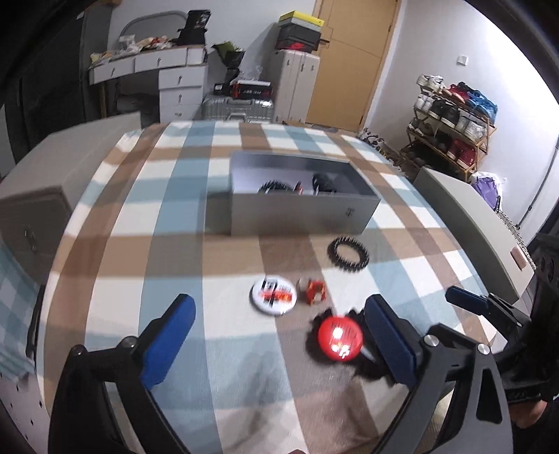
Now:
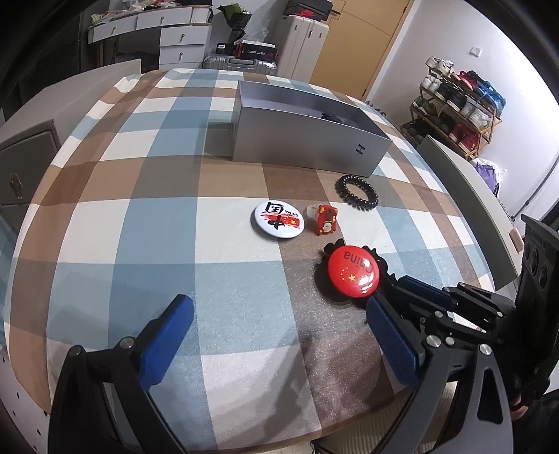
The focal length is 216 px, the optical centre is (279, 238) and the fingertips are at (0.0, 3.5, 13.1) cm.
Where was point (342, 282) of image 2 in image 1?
[330, 348]
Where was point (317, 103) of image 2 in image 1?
[308, 165]
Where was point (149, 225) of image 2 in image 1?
[163, 305]
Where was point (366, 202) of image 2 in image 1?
[356, 264]
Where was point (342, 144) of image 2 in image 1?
[332, 211]
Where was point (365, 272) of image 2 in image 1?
[350, 338]
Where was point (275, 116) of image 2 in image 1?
[265, 198]
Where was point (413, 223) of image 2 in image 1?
[406, 273]
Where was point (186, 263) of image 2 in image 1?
[197, 339]
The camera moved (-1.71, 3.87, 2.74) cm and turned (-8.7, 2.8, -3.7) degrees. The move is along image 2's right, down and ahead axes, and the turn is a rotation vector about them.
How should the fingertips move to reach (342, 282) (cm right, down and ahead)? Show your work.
In image 1: (330, 348)
Lens distortion: large, but it has little effect on this depth
With the camera's turn undone = (330, 348) rotated by (8.7, -2.8, 3.7) degrees = (311, 311)
Shift in x = 311 - 342 = -31 px
Pixels from centre = 311 - 279 = 32 px
Depth = (focal length · move right - pixels from centre · move ahead) / shift = (216 · (-1.71) - 32 · 2.74) / (-31) = (-369.36 - 87.68) / (-31) = -457.04 / (-31) = 14.7 cm
Right of the camera ≈ 4.5 cm
Down from the camera ≈ 3.2 cm
From the fingertips = (right, down, depth) - fingertips = (4.5, 3.2, 14.7) - (0.0, 3.5, 13.1) = (4.5, -0.3, 1.6) cm
Between the fingers? no
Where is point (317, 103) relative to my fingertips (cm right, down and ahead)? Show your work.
In image 1: (308, 165)
Lens distortion: too large to triangulate
Estimated depth ≈ 25.5 cm
Right of the camera ≈ 5.2 cm
Down from the camera ≈ -18.8 cm
From the fingertips = (right, down, depth) - fingertips = (5.2, -18.8, 25.5) - (0.0, 3.5, 13.1) = (5.2, -22.3, 12.4) cm
Between the fingers? no
